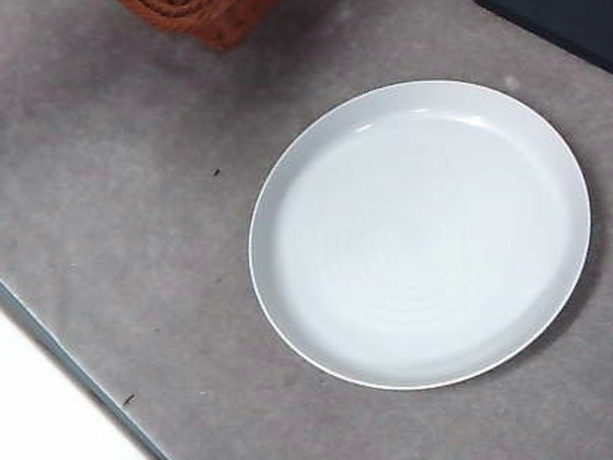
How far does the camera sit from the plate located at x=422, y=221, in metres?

0.380 metres

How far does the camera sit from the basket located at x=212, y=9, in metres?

0.396 metres

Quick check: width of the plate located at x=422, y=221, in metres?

0.186 metres

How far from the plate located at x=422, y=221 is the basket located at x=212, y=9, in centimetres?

17.7 centimetres

